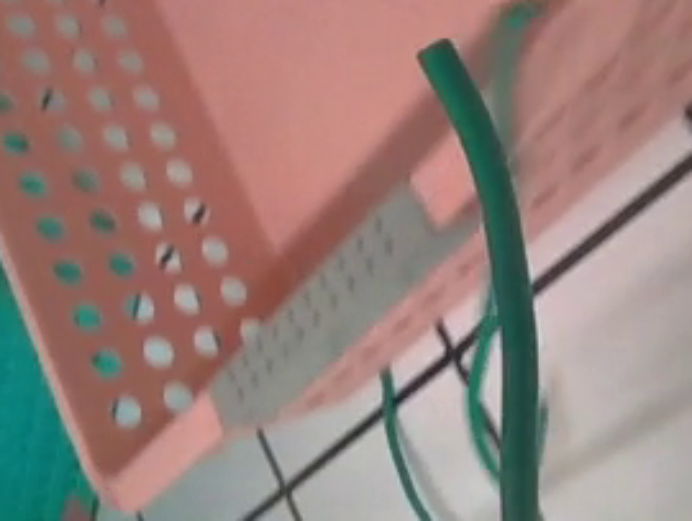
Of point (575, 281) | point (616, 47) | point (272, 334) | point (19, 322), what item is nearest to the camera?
point (616, 47)

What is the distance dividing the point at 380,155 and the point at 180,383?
8.7 centimetres

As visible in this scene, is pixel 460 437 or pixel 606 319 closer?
pixel 606 319

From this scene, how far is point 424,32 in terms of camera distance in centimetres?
27.8

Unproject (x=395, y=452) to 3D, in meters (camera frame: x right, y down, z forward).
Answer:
(0.016, 0.058, 0.306)

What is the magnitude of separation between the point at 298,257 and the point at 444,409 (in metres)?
0.072

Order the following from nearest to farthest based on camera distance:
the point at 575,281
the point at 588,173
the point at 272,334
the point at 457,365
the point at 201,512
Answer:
the point at 272,334
the point at 588,173
the point at 575,281
the point at 457,365
the point at 201,512

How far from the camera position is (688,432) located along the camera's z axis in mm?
230

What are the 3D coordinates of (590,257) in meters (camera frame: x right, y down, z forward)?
(0.061, -0.001, 0.246)

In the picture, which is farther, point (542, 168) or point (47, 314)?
point (47, 314)

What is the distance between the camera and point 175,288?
32.1 cm

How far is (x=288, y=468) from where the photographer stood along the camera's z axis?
1.151 ft

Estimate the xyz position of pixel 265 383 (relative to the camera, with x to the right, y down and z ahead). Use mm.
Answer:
(-16, 25, 214)

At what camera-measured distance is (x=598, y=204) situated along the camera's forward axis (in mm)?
243

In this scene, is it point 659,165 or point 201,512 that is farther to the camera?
point 201,512

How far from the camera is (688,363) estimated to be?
0.228 m

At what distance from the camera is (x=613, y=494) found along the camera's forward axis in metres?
0.248

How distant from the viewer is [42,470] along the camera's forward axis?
0.409 m

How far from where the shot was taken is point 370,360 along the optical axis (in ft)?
0.938

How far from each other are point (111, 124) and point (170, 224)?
39mm

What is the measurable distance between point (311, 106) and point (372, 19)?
37 millimetres

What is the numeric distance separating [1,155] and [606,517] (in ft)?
0.662

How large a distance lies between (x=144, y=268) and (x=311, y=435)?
7.6 centimetres
